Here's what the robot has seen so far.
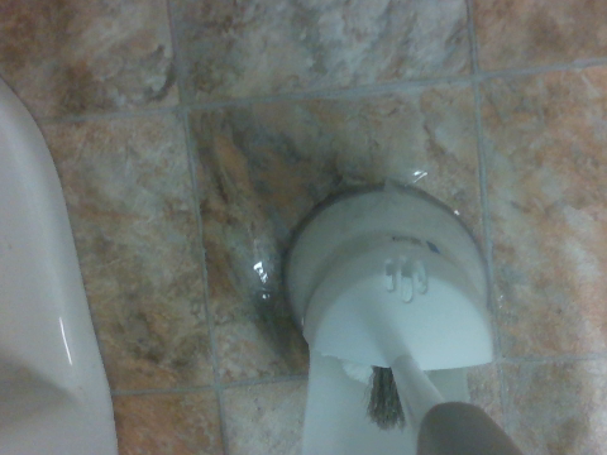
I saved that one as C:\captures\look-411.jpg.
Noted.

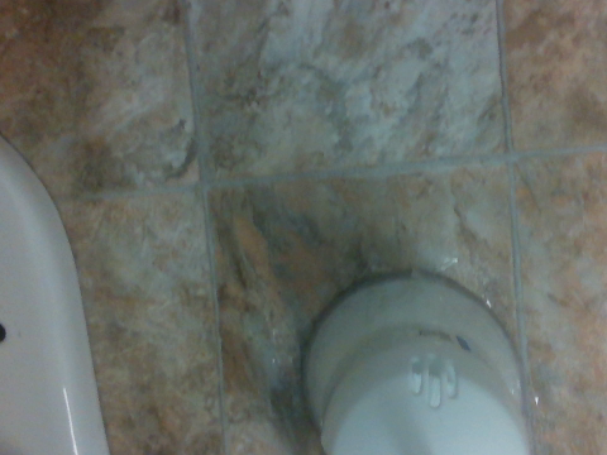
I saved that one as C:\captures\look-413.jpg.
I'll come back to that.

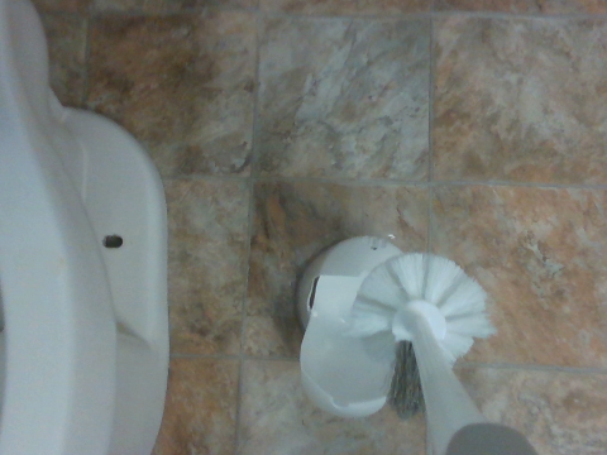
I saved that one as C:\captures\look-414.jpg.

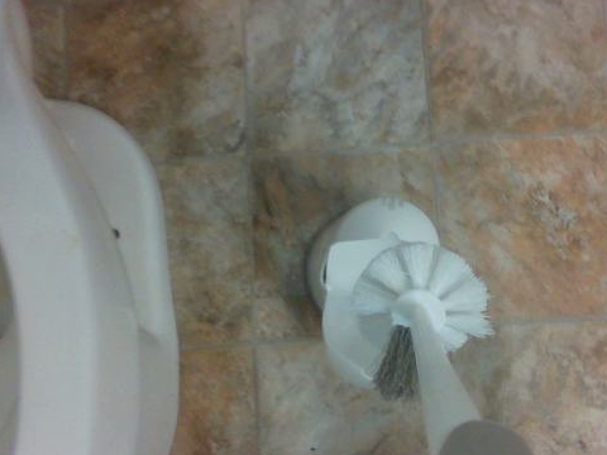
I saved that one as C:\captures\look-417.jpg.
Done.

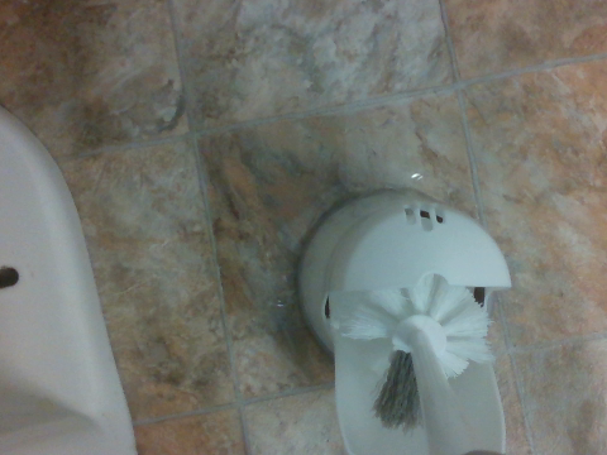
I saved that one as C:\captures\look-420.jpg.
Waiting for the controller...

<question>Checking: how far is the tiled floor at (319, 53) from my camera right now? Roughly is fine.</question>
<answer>561 mm.</answer>
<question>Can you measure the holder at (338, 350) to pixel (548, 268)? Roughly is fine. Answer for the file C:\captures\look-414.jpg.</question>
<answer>265 mm.</answer>
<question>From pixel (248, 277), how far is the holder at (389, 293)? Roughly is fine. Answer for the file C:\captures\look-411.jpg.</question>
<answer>191 mm.</answer>
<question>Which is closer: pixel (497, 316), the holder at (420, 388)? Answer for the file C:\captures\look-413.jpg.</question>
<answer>The holder at (420, 388).</answer>
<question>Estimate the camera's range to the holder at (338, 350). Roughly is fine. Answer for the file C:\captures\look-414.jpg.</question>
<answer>688 mm.</answer>
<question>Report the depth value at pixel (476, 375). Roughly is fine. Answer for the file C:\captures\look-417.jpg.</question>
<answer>753 mm.</answer>
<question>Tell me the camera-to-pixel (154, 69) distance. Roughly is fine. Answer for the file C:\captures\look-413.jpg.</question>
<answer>492 mm.</answer>
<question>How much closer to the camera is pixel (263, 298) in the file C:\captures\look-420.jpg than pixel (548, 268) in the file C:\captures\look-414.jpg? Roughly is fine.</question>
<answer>256 mm.</answer>
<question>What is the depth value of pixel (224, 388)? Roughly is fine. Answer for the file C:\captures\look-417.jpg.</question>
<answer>761 mm.</answer>
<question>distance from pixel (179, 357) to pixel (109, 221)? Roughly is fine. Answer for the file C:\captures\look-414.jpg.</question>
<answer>162 mm.</answer>
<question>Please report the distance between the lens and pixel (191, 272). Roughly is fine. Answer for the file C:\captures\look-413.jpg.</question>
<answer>506 mm.</answer>
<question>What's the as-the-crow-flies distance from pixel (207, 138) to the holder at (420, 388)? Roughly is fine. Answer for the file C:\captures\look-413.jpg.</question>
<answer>232 mm.</answer>
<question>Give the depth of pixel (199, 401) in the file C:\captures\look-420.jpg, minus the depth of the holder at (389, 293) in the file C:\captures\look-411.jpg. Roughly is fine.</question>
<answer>191 mm.</answer>
